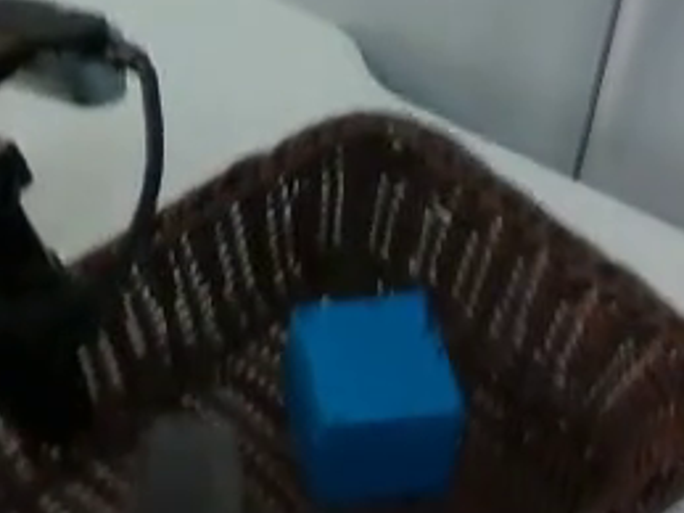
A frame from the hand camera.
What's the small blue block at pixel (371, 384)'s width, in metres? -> Around 0.065 m.
